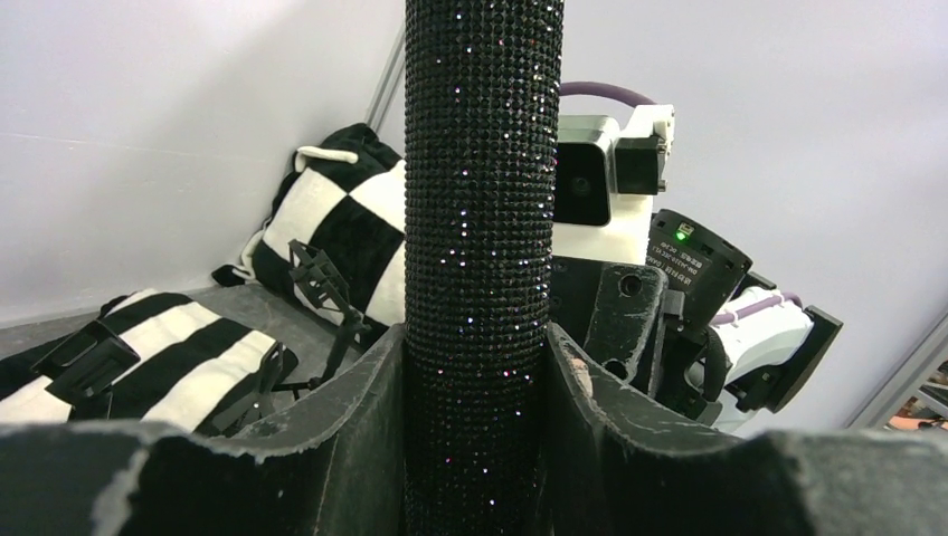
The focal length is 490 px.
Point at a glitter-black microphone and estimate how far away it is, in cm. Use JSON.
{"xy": [482, 45], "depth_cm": 10.3}
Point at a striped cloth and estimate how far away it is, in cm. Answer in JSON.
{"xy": [202, 351], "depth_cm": 65.7}
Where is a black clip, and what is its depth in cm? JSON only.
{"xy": [93, 356], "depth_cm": 31.5}
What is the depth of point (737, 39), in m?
0.729
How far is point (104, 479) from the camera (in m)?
0.032
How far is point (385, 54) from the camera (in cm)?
95.9
